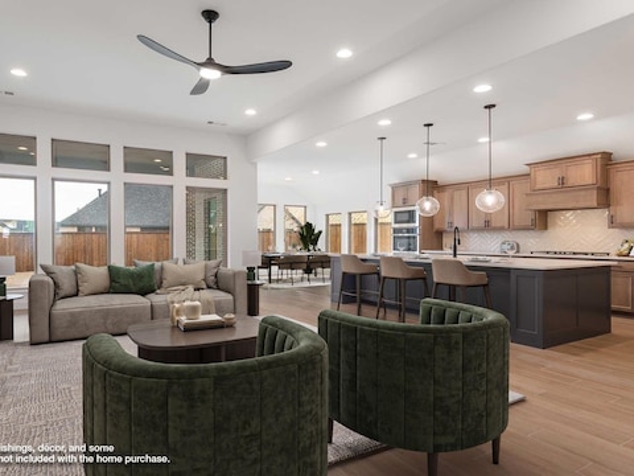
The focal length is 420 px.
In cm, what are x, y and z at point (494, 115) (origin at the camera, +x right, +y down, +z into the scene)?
(222, -154, 549)

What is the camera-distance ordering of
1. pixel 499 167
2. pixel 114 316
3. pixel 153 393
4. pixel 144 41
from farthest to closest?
pixel 499 167 > pixel 114 316 > pixel 144 41 > pixel 153 393

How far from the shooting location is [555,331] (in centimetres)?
445

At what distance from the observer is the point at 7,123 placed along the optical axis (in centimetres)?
591

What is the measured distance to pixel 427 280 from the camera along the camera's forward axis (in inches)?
227

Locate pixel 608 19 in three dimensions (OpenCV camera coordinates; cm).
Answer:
(199, -150, 305)

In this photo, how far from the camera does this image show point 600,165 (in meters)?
6.76

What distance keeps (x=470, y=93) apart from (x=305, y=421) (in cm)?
412

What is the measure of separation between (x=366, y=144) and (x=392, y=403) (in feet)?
18.8

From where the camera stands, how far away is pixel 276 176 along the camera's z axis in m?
10.8

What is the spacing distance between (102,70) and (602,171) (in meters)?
7.25

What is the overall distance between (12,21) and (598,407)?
5569 millimetres

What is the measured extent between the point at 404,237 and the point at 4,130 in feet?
25.8

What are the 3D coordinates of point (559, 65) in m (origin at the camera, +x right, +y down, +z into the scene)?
(2.06, -1.48, 3.77)

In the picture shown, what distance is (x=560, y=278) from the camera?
4.53 metres

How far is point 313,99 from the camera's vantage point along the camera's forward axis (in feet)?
19.9

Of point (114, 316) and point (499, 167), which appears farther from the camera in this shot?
point (499, 167)

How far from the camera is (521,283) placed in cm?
457

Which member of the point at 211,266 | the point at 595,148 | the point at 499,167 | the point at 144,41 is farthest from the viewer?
the point at 499,167

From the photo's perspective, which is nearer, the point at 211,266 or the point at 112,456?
the point at 112,456

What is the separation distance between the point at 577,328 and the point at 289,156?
17.3 ft

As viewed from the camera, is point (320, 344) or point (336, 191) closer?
point (320, 344)

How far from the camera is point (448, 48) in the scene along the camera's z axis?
4125 mm
